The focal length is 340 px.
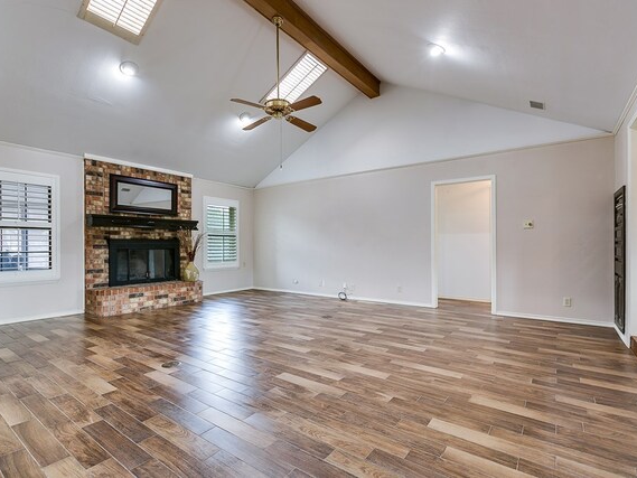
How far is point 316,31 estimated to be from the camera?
4.64 metres

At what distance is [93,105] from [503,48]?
519cm

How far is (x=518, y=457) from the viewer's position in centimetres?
182

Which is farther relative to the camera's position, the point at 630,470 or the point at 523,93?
the point at 523,93

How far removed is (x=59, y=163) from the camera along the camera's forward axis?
5245 mm

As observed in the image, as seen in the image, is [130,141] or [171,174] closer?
[130,141]

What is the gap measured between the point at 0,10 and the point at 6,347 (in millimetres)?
3522

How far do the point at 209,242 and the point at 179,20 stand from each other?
4545 mm

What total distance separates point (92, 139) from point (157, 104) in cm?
122

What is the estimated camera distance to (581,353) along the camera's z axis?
3.53 m

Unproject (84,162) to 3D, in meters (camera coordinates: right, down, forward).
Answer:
(-3.91, -1.27, 5.48)

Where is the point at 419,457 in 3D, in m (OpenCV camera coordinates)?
(0.54, 1.17, 1.82)

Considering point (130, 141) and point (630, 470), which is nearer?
point (630, 470)

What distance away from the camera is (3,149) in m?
4.71

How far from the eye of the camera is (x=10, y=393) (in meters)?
2.51

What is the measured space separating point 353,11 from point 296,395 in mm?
4067

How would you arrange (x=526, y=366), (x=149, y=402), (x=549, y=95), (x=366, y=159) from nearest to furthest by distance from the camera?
(x=149, y=402), (x=526, y=366), (x=549, y=95), (x=366, y=159)

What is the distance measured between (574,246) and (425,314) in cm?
225

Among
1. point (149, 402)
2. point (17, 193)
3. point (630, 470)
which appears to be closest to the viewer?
point (630, 470)

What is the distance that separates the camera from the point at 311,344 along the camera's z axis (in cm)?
383

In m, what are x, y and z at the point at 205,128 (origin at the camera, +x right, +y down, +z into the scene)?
(-2.03, -1.98, 5.93)

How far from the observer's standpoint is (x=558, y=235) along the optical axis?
16.1 ft

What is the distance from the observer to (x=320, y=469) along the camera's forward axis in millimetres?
1711
